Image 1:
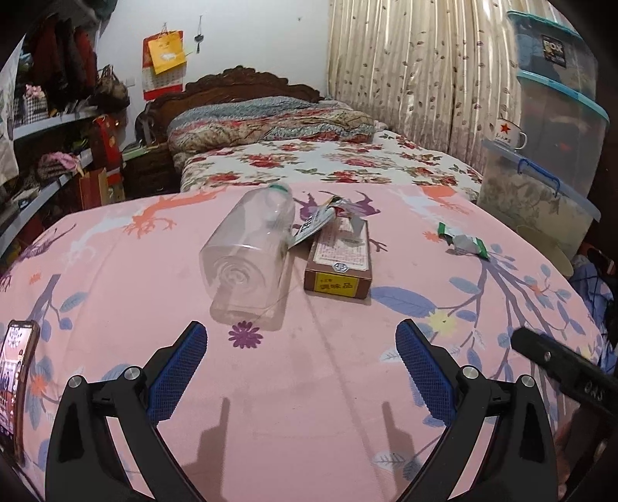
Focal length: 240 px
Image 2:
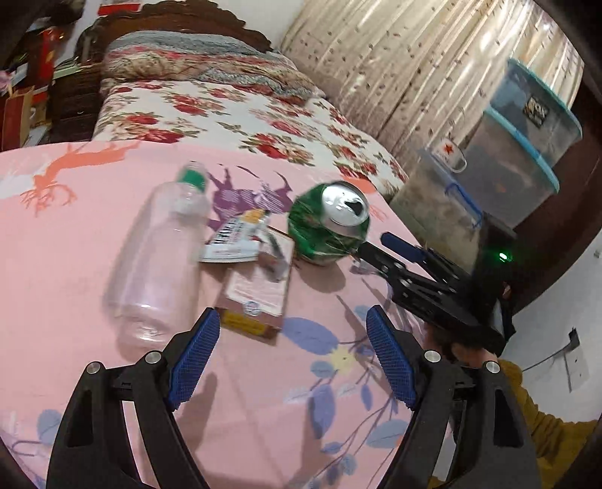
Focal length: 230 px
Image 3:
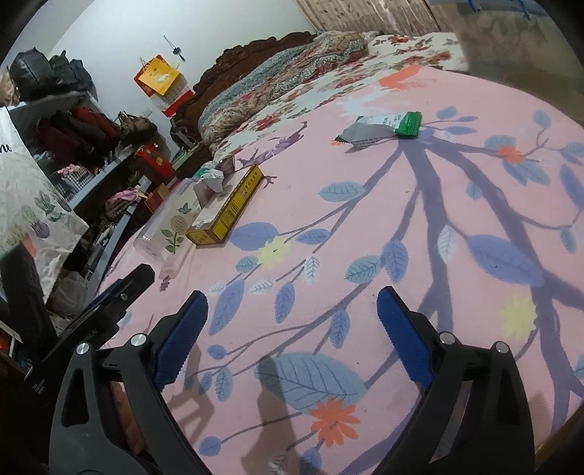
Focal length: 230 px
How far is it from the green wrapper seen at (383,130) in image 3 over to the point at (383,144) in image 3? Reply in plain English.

Roughly 1.6 centimetres.

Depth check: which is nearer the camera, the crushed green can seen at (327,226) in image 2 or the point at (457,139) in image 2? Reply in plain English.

It's the crushed green can seen at (327,226) in image 2.

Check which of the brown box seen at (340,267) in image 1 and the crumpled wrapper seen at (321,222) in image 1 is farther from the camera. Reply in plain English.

The crumpled wrapper is farther.

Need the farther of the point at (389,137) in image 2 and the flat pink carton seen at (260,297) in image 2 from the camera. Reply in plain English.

Probably the point at (389,137) in image 2.

